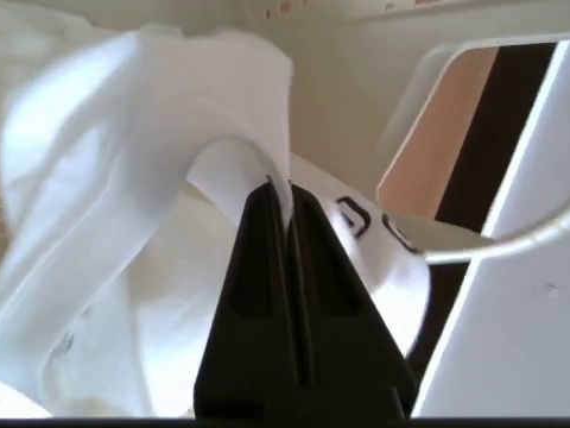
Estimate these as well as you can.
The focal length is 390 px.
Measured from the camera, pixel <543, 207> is 59.5 centimeters away.
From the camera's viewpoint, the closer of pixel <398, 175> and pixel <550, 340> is pixel <550, 340>.
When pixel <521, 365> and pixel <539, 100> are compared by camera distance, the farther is pixel <539, 100>.
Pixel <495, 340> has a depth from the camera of 59.7 centimeters.
